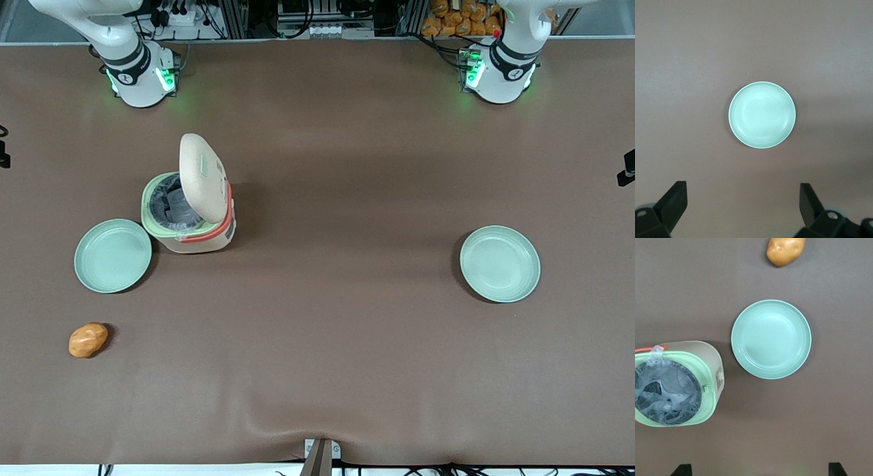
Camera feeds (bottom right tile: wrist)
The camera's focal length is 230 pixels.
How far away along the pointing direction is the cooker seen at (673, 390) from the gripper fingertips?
28.4 cm.
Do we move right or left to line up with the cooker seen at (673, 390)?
Left, no doubt.
